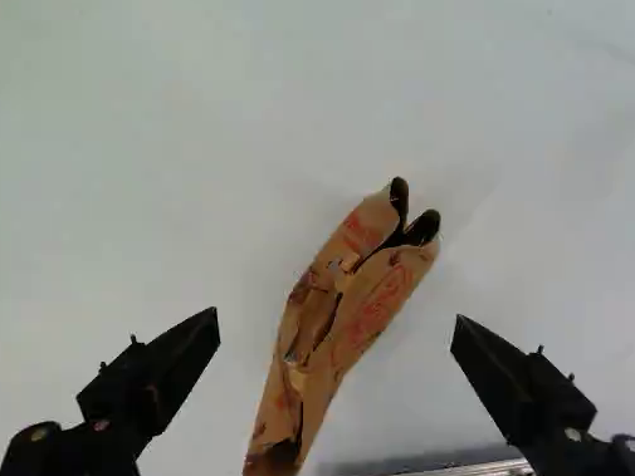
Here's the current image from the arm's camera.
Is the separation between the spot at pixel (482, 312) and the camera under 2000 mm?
yep

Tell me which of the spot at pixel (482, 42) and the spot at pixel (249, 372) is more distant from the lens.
the spot at pixel (249, 372)

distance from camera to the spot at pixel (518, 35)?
610 mm

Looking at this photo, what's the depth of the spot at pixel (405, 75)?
653 mm

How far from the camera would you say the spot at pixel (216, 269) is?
743 mm

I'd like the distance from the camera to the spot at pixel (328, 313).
337 mm

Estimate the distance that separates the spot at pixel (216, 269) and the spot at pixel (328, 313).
480 mm

